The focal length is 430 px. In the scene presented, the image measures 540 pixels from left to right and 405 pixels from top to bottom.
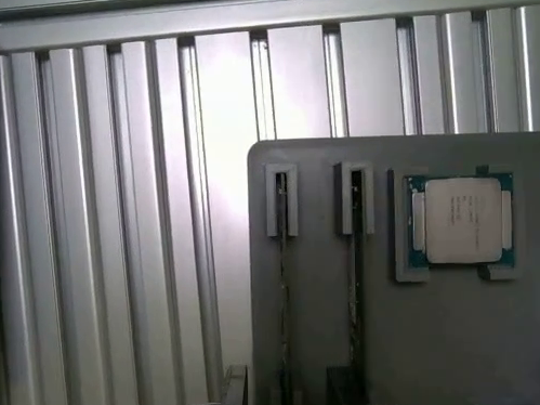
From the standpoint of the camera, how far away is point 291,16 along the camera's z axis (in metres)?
0.236

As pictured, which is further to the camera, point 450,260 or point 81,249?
point 81,249

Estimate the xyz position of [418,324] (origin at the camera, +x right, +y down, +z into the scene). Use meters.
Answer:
(0.078, 0.064, 0.225)

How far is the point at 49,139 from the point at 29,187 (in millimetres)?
30

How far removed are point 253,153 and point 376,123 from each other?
0.068 meters

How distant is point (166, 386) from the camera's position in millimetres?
232

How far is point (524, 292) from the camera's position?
22.5 cm

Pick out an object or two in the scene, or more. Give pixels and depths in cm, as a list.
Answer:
- ram (356, 312): 21.5 cm
- grey holder (449, 369): 22.5 cm

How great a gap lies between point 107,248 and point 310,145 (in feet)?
0.411

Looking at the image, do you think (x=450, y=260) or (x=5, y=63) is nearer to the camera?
(x=450, y=260)

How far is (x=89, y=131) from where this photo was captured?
9.29 inches

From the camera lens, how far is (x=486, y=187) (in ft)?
0.699

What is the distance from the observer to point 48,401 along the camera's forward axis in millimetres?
231

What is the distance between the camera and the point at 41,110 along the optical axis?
235 mm

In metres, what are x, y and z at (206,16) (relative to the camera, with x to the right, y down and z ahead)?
(-0.035, -0.102, 0.236)

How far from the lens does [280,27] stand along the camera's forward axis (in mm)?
237

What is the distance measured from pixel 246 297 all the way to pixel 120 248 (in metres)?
0.075
